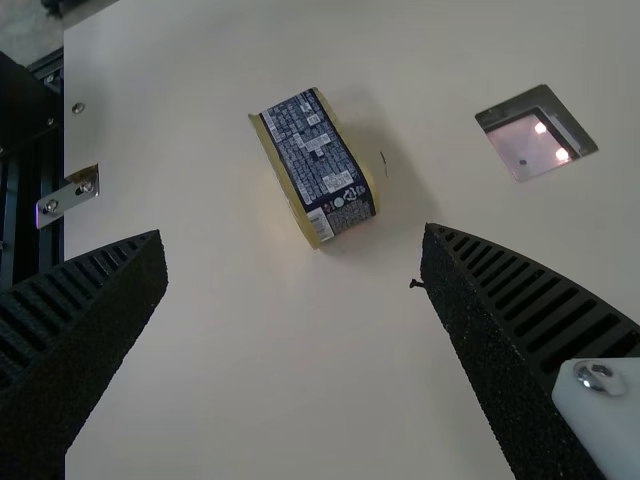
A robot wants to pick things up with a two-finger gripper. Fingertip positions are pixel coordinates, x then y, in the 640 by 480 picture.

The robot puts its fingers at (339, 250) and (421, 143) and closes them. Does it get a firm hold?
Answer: No

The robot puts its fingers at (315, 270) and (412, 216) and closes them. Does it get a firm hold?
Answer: No

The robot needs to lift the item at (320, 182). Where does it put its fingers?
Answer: [[273, 193], [367, 143]]

